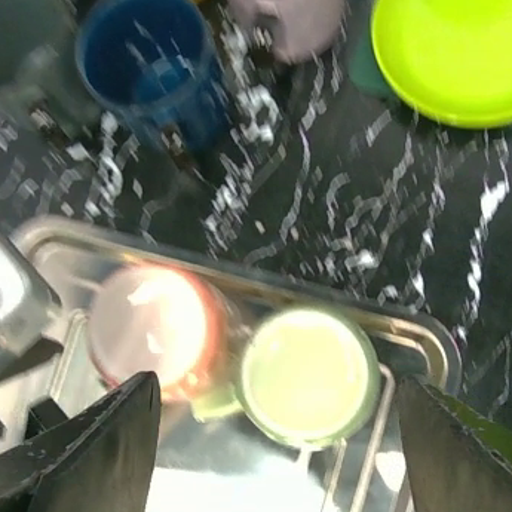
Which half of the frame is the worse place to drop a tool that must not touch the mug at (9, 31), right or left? Left.
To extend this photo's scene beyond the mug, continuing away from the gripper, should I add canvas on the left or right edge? Left.
